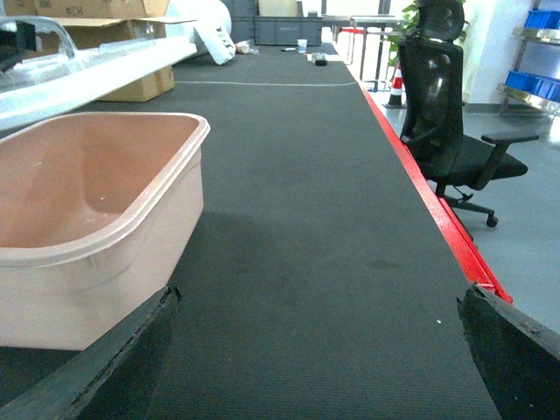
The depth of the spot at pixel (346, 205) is 0.595 m.
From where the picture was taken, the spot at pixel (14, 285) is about 0.258 m away.
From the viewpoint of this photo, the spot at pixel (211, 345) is 0.347 m away.
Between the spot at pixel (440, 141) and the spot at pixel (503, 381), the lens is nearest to the spot at pixel (503, 381).
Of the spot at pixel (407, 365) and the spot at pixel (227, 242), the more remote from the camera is the spot at pixel (227, 242).
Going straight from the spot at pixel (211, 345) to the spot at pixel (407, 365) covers 0.190 m.
